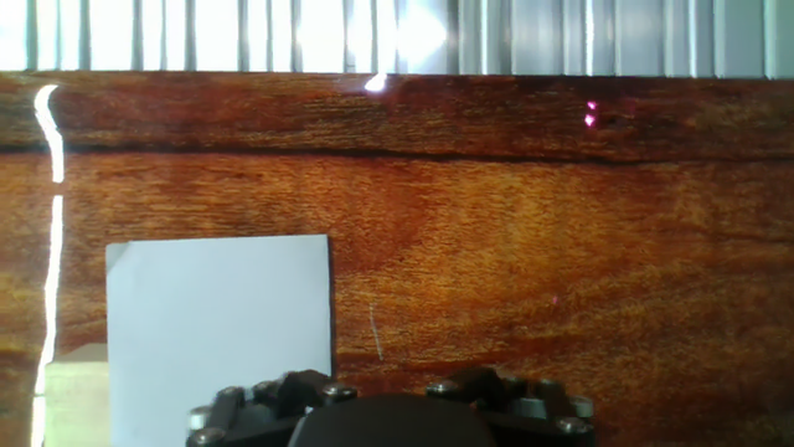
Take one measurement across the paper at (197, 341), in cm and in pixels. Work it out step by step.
Physical size ≈ 14.9 cm
Edge pixels: (108, 345), (331, 337)
Size in pixels = √((331 − 108)² + (345 − 337)²) = 223 px
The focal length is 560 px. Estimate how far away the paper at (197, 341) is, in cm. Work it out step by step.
Distance from the camera = focal length × physical size / size in pixels = 560 × 14.9 / 223 = 37.4 cm
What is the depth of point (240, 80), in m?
0.43
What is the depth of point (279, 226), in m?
0.43
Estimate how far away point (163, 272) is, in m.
0.39
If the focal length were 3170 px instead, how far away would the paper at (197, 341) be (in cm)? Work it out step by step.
Distance from the camera = focal length × physical size / size in pixels = 3170 × 14.9 / 223 = 211.8 cm
